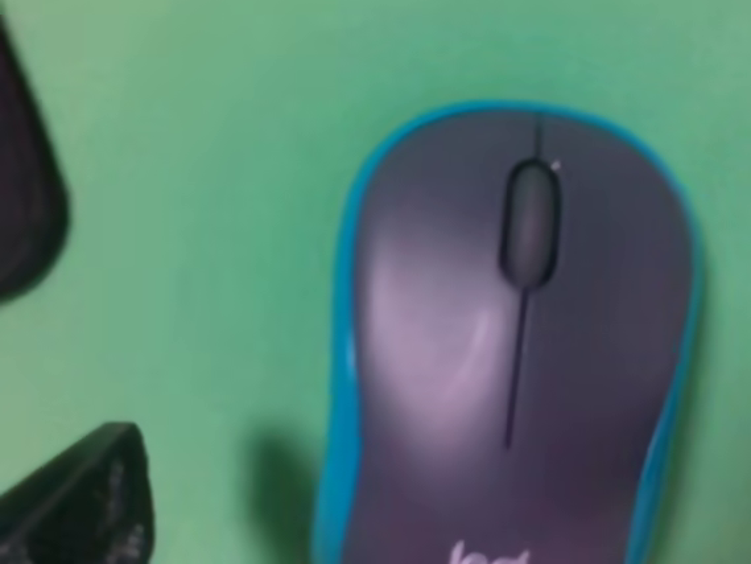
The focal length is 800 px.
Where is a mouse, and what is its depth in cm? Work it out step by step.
Position in the image: (518, 274)
Edges: (334, 325), (689, 357)
Apparent span = √((689 - 334)² + (357 - 325)²) = 356 px
True span ≈ 5.6 cm
Distance = focal length × true span / apparent span = 800 × 5.6 / 356 = 12.6 cm
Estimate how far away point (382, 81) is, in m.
0.15
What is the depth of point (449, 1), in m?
0.15
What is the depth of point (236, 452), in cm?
15.8
